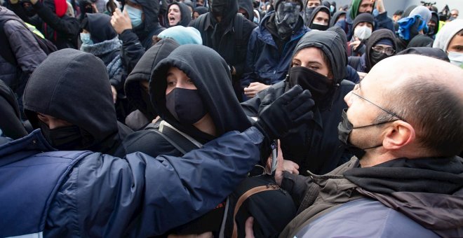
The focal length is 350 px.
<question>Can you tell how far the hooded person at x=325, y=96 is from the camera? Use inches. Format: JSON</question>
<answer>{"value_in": 54.7}</answer>
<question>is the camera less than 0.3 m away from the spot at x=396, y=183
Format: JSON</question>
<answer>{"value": false}</answer>
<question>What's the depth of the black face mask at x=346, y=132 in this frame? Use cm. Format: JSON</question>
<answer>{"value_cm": 98.4}</answer>
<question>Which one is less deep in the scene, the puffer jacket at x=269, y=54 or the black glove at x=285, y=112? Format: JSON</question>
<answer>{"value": "black glove"}</answer>
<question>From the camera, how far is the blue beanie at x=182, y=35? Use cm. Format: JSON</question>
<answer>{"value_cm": 182.3}</answer>
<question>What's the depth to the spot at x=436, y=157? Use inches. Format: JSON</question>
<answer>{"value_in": 33.3}</answer>
